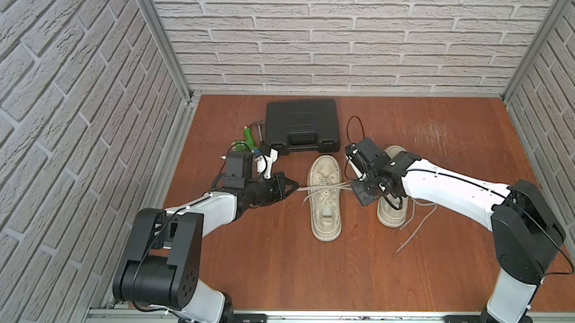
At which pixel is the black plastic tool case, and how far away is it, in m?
(310, 123), 1.078 m
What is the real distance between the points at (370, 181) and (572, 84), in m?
0.66
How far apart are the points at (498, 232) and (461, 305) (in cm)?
42.5
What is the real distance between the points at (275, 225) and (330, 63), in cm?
57.0
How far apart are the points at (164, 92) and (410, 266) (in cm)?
93.5
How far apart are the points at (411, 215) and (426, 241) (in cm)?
7.6
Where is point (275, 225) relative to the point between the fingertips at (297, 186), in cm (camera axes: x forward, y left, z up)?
0.1, 6.1, -10.7
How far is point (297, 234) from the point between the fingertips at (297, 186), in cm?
12.8
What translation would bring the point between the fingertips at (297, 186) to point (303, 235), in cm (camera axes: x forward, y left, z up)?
-2.1, -1.8, -12.8
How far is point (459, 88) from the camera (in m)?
1.26
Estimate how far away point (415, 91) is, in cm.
126.8
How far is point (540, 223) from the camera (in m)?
0.51
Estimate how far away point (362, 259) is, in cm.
86.4
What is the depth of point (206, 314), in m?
0.60
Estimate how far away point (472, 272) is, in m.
0.85
